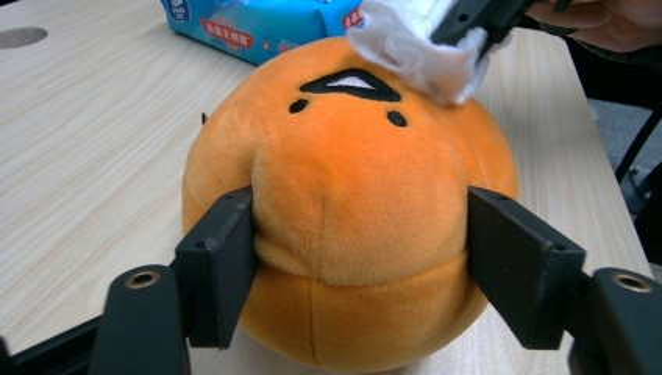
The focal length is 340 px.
I want to know how far the round orange plush toy at (352,227) is from the spot at (494,41). Answer in meters. A rough figure will do.
Answer: 0.08 meters
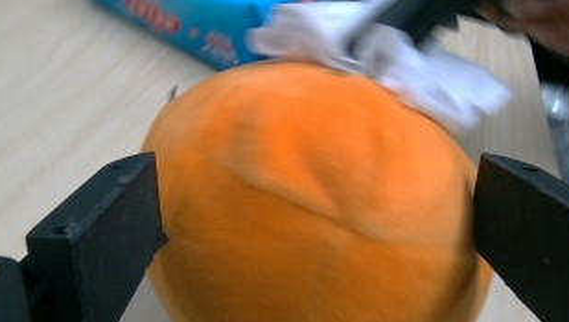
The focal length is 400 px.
I want to know how far the orange soft toy at (308,212) is from the spot at (509,313). Answer in meters. A rough figure will do.
Answer: 0.16 meters
